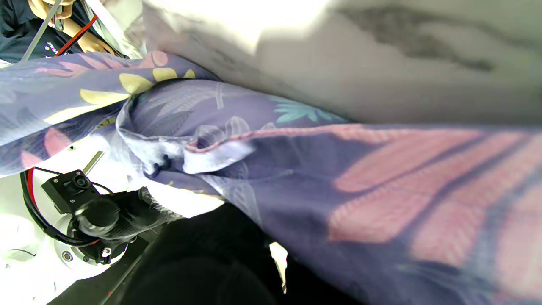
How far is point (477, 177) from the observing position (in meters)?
0.05

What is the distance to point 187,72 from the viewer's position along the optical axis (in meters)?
0.13

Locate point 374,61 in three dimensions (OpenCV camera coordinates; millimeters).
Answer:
(30, -28, 65)

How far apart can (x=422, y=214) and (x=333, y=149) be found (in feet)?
0.09

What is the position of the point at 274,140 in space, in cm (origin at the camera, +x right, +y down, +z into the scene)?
(0.3, -0.7, 7.3)

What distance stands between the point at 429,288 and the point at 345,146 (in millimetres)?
40

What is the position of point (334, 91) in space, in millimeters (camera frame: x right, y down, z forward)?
(26, -27, 88)

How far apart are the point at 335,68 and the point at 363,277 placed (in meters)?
0.06

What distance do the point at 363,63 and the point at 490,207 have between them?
0.155ft

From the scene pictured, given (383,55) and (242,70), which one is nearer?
(383,55)

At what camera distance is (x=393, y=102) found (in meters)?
0.07

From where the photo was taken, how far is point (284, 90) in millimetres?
109

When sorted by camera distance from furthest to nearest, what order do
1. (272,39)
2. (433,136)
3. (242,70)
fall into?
(242,70) > (272,39) > (433,136)

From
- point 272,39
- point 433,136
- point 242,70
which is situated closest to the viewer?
point 433,136

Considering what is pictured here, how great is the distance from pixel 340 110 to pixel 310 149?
0.119 ft

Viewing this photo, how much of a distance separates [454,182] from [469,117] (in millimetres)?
21

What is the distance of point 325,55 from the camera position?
0.07 m

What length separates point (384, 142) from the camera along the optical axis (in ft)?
0.20

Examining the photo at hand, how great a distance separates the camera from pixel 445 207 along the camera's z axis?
0.175 ft

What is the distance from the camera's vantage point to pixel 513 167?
4.7 cm

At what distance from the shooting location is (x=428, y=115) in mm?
69

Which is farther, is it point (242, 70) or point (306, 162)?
point (242, 70)
